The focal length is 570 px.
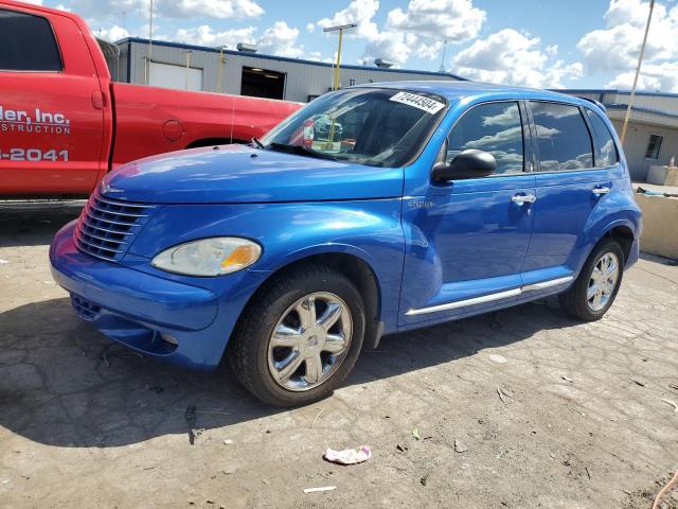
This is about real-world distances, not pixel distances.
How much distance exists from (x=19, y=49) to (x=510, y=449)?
519cm

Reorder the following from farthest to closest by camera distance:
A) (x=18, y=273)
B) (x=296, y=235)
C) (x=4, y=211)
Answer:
(x=4, y=211) → (x=18, y=273) → (x=296, y=235)

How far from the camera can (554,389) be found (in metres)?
3.68

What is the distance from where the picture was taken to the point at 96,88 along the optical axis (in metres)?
5.35

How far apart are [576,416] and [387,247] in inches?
60.5

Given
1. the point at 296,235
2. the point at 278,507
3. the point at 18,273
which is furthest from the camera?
the point at 18,273

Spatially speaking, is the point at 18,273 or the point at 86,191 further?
the point at 86,191

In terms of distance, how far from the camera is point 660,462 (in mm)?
2979

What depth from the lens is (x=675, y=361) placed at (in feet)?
14.6

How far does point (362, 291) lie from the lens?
319 cm

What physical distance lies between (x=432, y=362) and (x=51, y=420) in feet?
7.60

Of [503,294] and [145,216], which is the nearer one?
[145,216]

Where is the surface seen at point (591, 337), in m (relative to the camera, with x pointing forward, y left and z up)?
(4.73, -2.11, -0.69)

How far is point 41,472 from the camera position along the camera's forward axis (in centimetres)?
236

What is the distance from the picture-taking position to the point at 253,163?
3150 mm

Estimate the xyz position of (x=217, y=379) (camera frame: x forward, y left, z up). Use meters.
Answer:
(3.25, 0.69, -0.71)

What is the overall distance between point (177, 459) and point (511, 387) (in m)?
2.13

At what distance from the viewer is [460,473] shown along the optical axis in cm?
267

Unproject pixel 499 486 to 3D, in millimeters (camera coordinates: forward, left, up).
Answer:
(2609, -737, -1063)

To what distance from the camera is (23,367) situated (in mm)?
3166

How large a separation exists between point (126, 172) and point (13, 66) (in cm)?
284

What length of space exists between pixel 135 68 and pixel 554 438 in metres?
31.1
